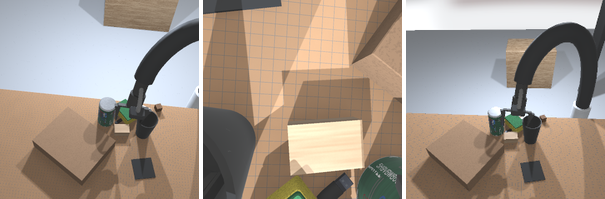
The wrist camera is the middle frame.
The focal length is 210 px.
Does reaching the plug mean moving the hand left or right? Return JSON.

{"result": "right"}

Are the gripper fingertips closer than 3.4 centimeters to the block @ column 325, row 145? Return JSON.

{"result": false}

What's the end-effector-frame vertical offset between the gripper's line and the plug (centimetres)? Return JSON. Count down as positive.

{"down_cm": 5.7}

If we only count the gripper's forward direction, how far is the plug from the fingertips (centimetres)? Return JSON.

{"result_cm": 5.8}

